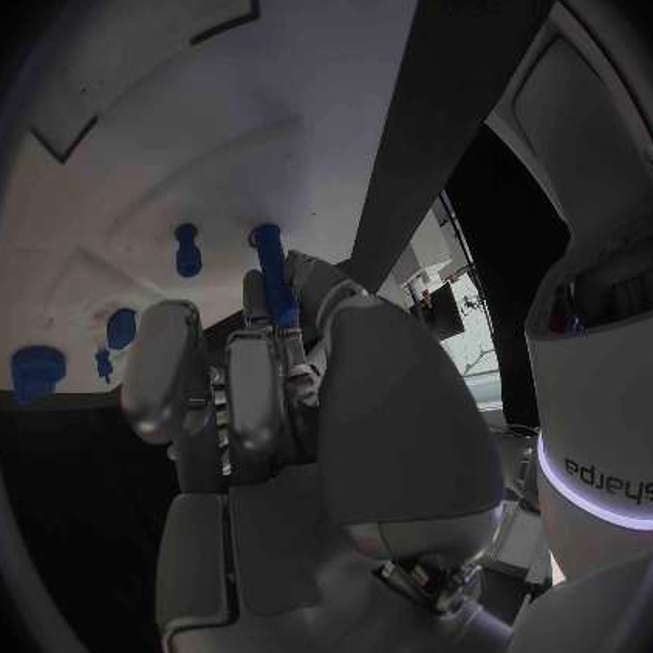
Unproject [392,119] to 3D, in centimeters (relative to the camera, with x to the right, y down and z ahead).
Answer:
(3.7, -9.8, 9.6)

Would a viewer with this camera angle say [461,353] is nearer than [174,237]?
No

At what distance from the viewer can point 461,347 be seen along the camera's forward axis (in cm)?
326.3

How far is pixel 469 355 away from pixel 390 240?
12.703 ft

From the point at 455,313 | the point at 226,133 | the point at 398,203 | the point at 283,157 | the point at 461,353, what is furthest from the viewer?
the point at 461,353

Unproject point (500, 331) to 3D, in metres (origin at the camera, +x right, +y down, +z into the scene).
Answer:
(0.850, 0.012, 0.802)

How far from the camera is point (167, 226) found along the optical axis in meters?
0.09

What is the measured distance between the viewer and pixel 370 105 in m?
0.08

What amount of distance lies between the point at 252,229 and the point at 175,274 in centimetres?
6.1

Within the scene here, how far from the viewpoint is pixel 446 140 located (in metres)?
0.12

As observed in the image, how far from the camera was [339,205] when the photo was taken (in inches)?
5.93

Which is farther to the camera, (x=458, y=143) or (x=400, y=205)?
(x=400, y=205)

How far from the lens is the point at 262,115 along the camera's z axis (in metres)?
0.07

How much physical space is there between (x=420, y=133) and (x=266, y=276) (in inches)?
5.12

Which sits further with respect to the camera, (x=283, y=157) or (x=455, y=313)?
(x=455, y=313)

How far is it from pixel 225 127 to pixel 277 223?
0.07 m

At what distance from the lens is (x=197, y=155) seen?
70 millimetres

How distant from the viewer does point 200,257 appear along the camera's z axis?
94 millimetres

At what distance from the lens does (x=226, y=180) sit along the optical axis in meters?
0.08

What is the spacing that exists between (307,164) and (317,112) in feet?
0.09

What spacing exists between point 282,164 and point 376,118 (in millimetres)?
56

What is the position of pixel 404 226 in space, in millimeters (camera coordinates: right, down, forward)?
(96, -101, 237)

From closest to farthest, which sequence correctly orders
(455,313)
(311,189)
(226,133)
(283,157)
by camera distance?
1. (226,133)
2. (283,157)
3. (311,189)
4. (455,313)
